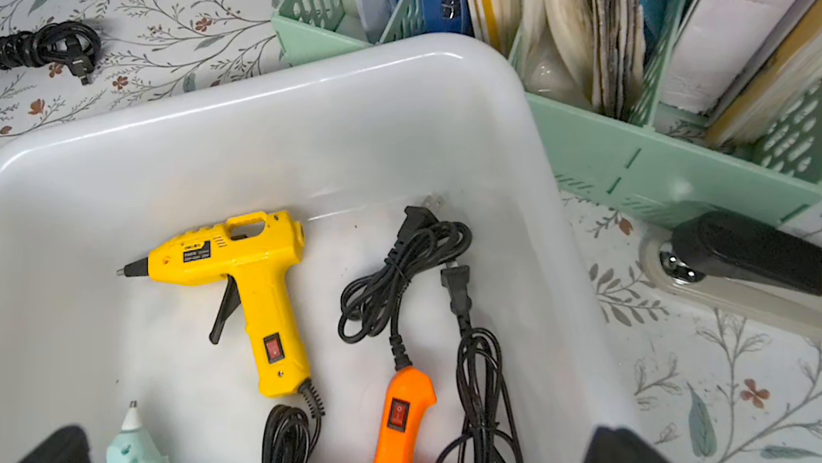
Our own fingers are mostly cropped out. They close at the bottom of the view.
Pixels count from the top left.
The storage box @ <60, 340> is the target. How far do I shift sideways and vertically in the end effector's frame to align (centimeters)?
Go 18 centimeters left and 14 centimeters down.
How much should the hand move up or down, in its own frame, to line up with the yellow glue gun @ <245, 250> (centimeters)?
Shift 12 centimeters down.
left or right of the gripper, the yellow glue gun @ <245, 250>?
I'd say left.
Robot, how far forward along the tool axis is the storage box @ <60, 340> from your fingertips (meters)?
The storage box @ <60, 340>: 0.17 meters.
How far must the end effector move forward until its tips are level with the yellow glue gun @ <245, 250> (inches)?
The yellow glue gun @ <245, 250>: 9 inches.
